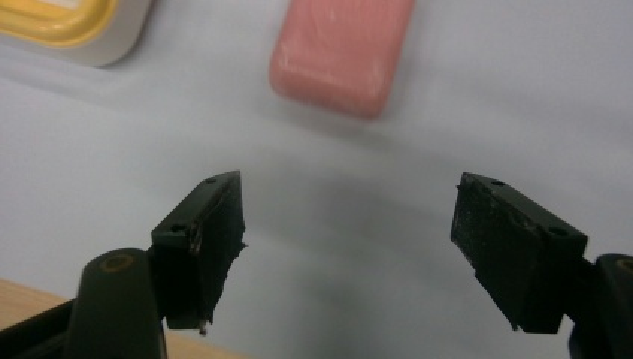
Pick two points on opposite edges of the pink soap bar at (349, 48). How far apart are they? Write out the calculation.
Real span ~ 4.9 cm
Edge pixels: (282, 31), (396, 60)
Span in the image = sqrt((396 - 282)**2 + (60 - 31)**2) = 118 px
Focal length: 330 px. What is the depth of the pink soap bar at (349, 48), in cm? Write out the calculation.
Depth = focal length * real span / span in the image = 330 * 4.9 / 118 = 13.7 cm
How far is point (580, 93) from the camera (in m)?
0.157
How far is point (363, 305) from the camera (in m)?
0.149
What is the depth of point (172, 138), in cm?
16.0
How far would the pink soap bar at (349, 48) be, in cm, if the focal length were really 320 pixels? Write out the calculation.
Depth = focal length * real span / span in the image = 320 * 4.9 / 118 = 13.3 cm
